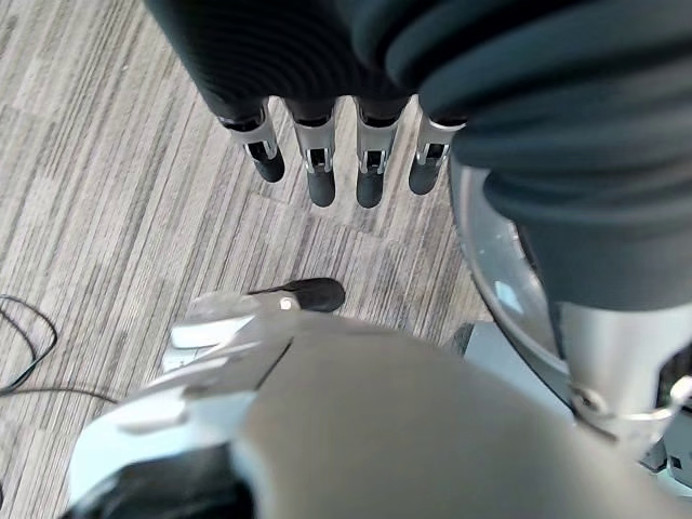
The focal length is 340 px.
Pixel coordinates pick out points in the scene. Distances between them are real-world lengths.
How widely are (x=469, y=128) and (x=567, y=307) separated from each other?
0.043 metres

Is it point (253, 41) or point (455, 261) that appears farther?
point (455, 261)

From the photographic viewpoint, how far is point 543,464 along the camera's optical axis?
8.8 cm

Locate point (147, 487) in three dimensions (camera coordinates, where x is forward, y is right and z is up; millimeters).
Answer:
(93, -57, -57)

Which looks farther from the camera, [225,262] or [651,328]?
[225,262]

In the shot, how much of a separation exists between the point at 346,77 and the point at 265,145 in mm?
81

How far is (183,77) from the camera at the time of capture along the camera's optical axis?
1.809 ft

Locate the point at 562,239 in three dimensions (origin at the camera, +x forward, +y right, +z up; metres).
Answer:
(0.061, 0.038, 0.007)

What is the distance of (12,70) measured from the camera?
1.695ft

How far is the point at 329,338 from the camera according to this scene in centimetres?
15.8

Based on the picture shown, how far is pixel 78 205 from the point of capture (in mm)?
532

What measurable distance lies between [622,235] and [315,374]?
105mm

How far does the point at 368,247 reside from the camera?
599mm

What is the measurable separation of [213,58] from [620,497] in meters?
0.143

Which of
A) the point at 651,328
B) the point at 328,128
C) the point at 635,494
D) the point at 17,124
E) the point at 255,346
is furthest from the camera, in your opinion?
the point at 17,124

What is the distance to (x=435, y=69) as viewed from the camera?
58mm

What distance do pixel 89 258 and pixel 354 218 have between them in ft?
1.407

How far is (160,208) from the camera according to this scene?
0.551 meters

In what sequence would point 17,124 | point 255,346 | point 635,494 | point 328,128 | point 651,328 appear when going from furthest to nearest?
1. point 17,124
2. point 255,346
3. point 328,128
4. point 635,494
5. point 651,328

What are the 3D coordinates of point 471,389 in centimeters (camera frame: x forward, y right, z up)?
(12.0, 4.2, -3.9)

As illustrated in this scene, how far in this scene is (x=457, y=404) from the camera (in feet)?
0.364

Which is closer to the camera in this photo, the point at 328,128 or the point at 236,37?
the point at 236,37

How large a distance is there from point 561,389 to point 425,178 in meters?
0.119
